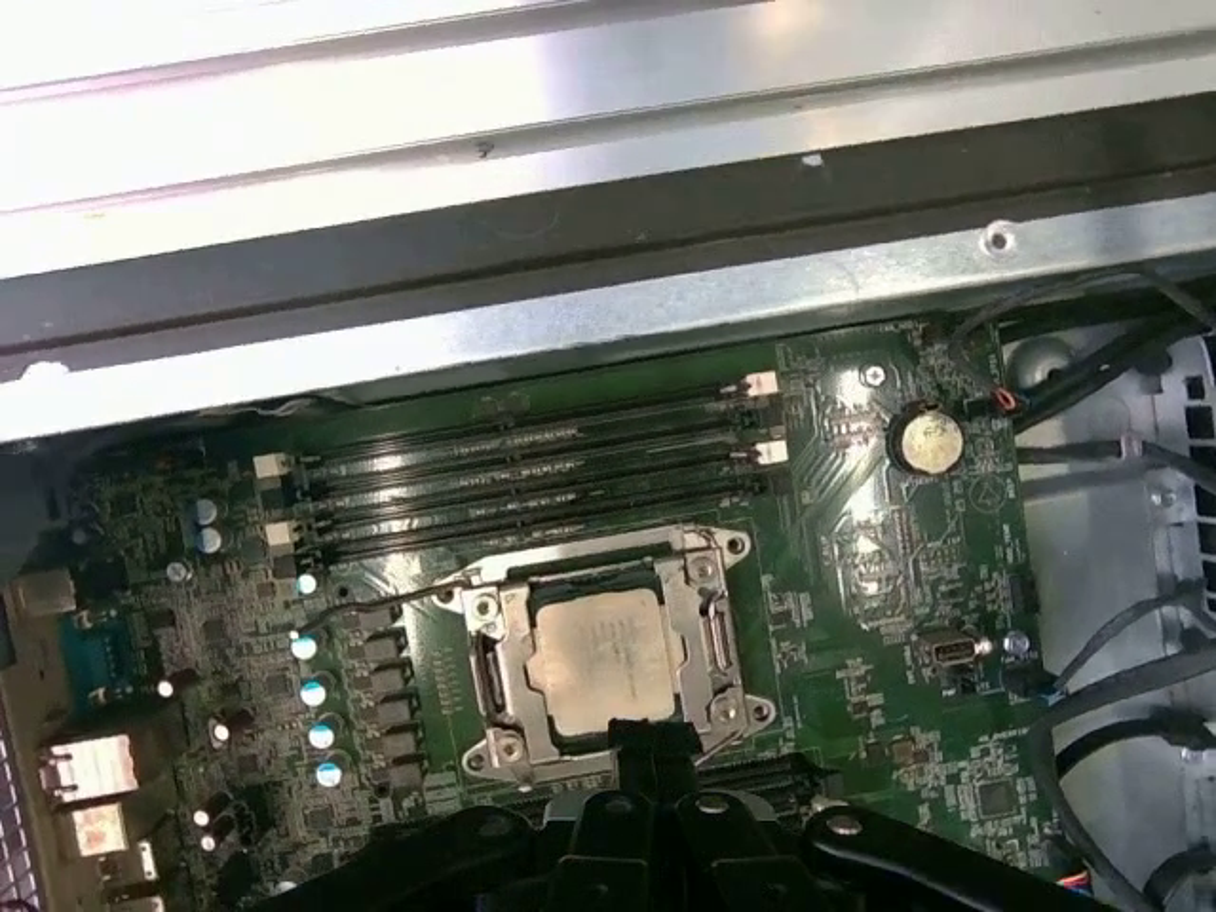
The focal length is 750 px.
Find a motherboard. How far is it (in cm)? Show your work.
Pixel: (352, 622)
Endpoints: (66, 665), (1032, 590)
Size in the image = sqrt((1032 - 66)**2 + (665 - 590)**2) = 969 px
Physical size ~ 30.9 cm
Depth = focal length * physical size / size in the image = 750 * 30.9 / 969 = 23.9 cm
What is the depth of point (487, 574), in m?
0.242
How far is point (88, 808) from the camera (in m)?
0.214
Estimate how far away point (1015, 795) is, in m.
0.253
